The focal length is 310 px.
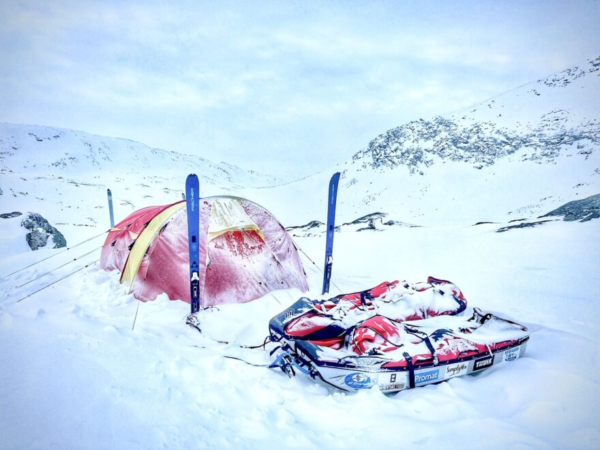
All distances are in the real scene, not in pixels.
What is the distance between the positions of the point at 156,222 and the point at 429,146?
36.6m

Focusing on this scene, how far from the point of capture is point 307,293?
6.66 meters

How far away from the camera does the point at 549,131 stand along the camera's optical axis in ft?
105

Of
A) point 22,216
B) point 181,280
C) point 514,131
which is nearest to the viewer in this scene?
point 181,280

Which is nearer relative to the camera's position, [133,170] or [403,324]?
[403,324]

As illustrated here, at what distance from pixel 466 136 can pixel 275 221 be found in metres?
36.8

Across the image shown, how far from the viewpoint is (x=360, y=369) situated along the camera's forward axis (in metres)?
3.31

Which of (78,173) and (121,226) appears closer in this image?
(121,226)

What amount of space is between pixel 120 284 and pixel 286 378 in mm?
4197

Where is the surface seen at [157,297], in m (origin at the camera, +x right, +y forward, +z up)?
(-2.50, 5.54, -1.28)

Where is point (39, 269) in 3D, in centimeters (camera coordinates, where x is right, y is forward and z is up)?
(-608, 733, -104)

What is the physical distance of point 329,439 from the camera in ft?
8.41

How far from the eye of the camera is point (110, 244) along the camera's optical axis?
25.2 feet

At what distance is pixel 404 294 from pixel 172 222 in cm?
439

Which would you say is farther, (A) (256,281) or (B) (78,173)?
(B) (78,173)

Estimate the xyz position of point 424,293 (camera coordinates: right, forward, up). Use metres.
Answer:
(2.09, 5.28, -1.15)

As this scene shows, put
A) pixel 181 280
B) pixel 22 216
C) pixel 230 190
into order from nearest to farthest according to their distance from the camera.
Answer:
pixel 181 280 → pixel 22 216 → pixel 230 190

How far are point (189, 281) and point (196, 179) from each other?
6.23ft

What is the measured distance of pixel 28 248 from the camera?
10625mm

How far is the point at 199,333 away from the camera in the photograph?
15.3 ft

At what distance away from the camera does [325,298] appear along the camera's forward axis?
5918mm

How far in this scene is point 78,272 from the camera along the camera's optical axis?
23.6ft

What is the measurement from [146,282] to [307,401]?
3.82 meters
